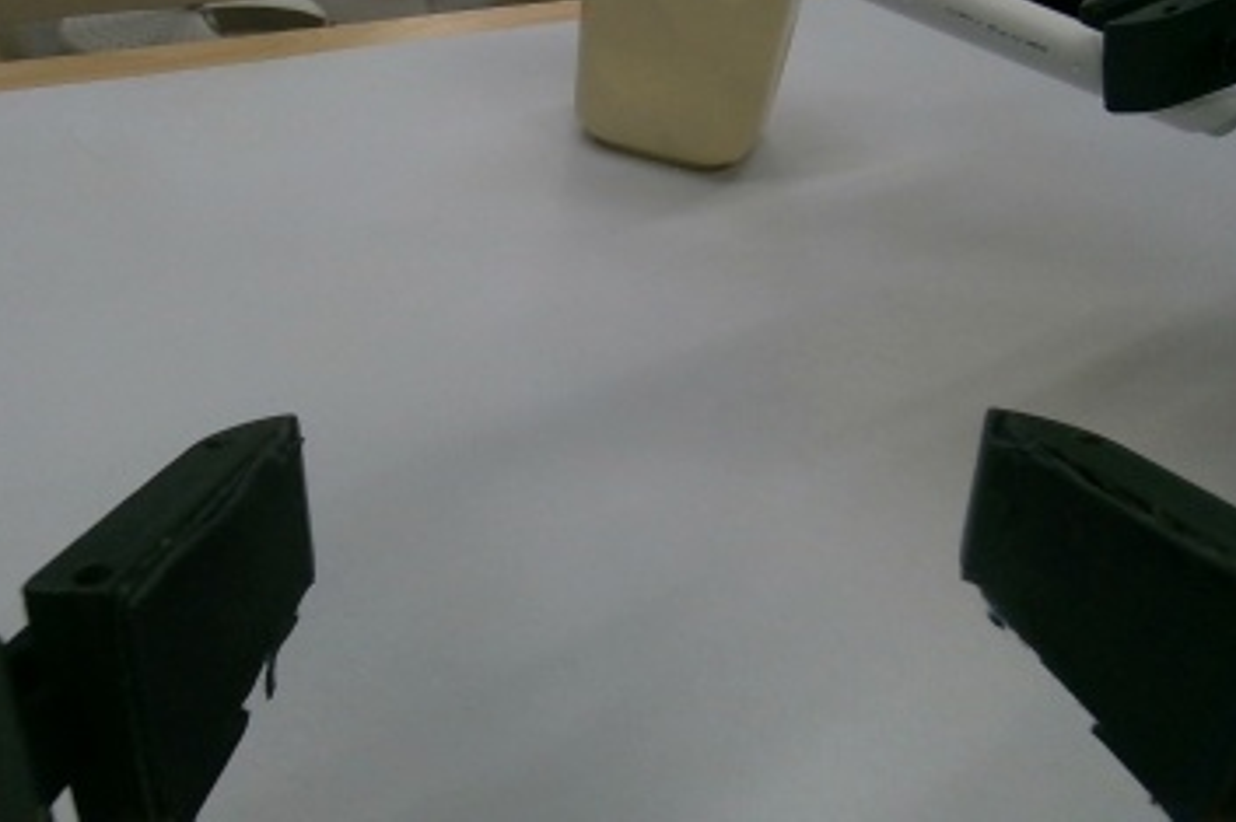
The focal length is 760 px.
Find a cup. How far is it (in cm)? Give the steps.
Pixel: (684, 71)
Edges: (579, 76), (779, 76)
Span in pixels = 779 - 579 = 200 px
Actual span: about 8.2 cm
Distance from the camera = focal length * actual span / span in pixels = 760 * 8.2 / 200 = 31.2 cm
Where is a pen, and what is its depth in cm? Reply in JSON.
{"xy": [1020, 36], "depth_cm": 18.6}
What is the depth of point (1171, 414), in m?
0.243
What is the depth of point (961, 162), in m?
0.361
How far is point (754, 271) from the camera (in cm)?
28.6
